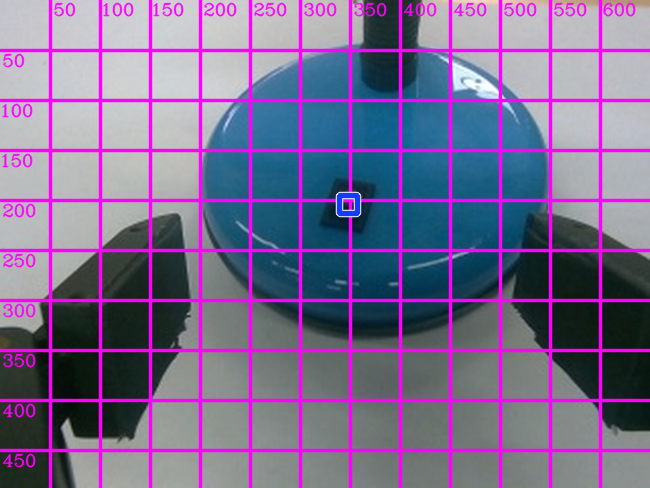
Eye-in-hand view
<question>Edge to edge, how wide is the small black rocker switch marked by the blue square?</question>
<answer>1.5 centimetres</answer>
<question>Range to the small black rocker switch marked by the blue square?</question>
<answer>15.7 centimetres</answer>
